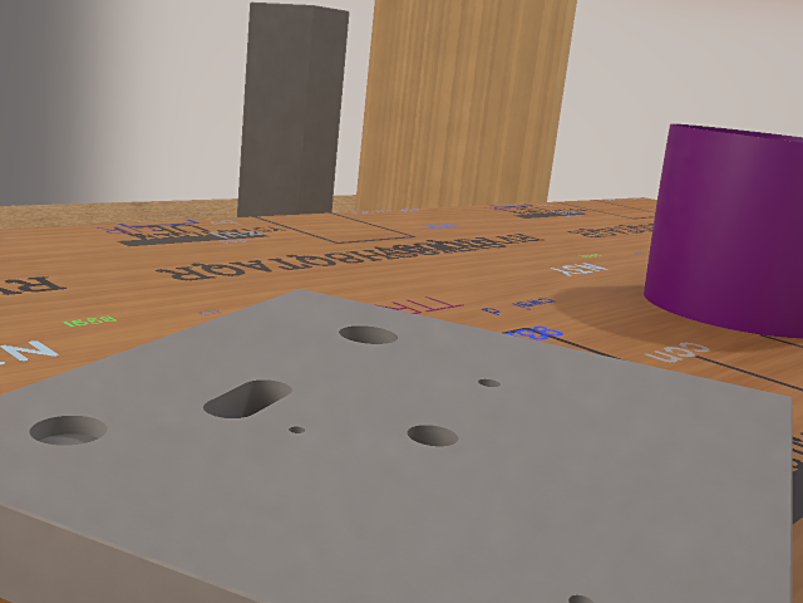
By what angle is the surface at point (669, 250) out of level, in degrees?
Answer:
88
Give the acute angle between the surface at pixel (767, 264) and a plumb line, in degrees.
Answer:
2
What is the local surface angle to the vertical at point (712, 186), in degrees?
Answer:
1
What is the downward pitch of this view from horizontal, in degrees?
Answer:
15
